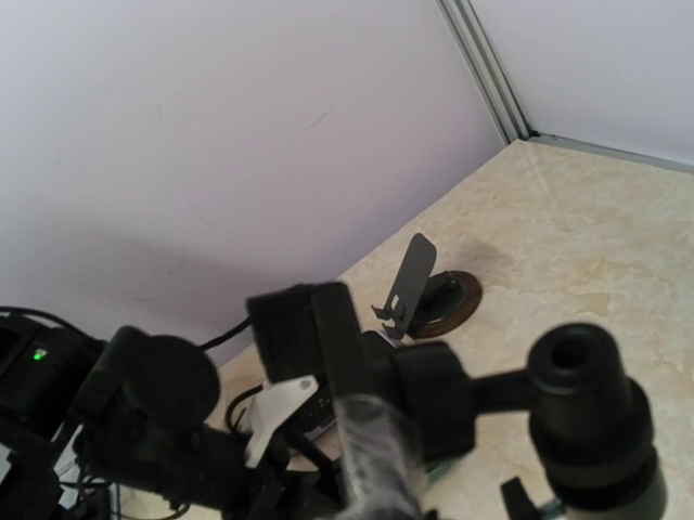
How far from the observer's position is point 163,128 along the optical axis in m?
0.64

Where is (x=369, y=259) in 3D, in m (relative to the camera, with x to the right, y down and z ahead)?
(0.036, -0.001, 0.728)

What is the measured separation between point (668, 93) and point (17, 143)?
72.2 cm

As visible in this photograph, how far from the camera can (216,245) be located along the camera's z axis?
0.71 m

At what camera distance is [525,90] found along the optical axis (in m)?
0.74

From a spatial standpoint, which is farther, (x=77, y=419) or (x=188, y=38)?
(x=188, y=38)

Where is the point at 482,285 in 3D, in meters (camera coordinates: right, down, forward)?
(0.145, 0.026, 0.560)

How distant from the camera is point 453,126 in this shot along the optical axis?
787 mm

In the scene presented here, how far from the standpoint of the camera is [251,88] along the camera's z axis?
2.188 ft

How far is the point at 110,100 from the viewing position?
610 mm

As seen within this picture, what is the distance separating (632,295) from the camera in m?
0.44

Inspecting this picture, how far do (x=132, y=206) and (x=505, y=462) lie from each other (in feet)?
1.69

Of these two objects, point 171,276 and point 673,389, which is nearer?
point 673,389

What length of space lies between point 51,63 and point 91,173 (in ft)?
0.45

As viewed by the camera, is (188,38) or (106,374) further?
(188,38)

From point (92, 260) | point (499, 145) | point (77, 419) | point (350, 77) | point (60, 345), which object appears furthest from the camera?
point (499, 145)

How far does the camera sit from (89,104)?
60.2cm

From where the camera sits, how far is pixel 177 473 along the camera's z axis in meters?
0.34

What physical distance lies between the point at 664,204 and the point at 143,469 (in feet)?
1.68

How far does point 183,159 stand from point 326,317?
596mm

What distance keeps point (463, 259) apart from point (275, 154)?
10.84 inches

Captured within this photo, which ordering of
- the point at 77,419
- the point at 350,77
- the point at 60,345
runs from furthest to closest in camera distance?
the point at 350,77 → the point at 60,345 → the point at 77,419

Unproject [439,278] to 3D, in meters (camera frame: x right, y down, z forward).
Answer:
(0.105, 0.020, 0.586)
